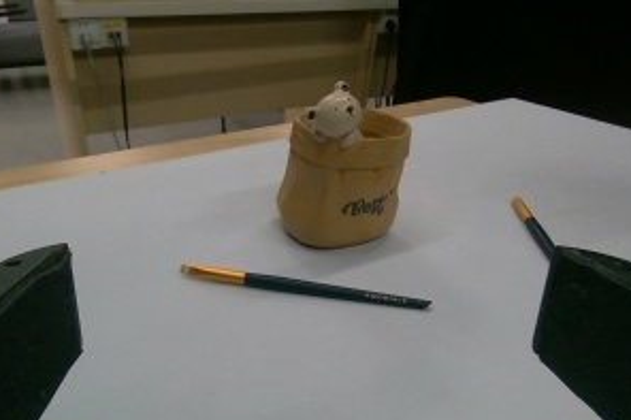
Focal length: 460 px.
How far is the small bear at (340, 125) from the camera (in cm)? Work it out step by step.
Real span ≈ 3.1 cm
Endpoints: (323, 98), (351, 143)
Span in pixels = √((351 − 323)² + (143 − 98)²) = 53 px
Distance = focal length × real span ÷ span in pixels = 460 × 3.1 ÷ 53 = 26.9 cm
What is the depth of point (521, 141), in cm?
51.4
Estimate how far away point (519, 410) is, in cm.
21.0
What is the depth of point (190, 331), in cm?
24.8
